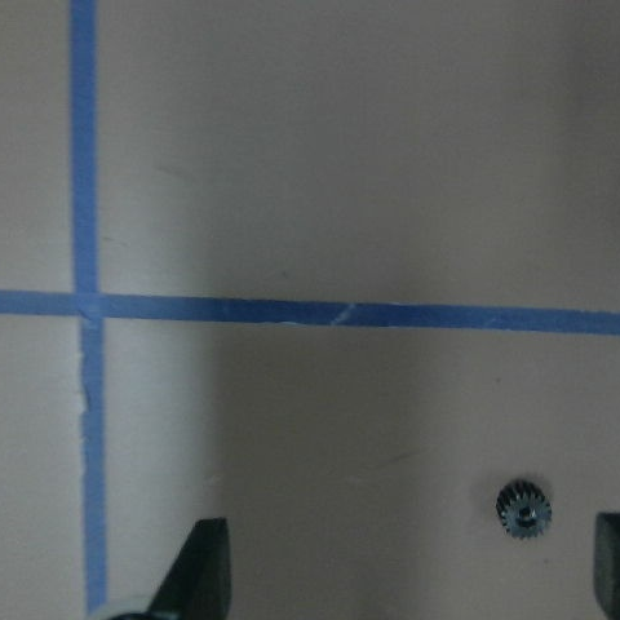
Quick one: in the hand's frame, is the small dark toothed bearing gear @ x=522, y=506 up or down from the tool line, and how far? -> 3.8 cm down
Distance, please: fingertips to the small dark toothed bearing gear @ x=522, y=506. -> 11.9 cm
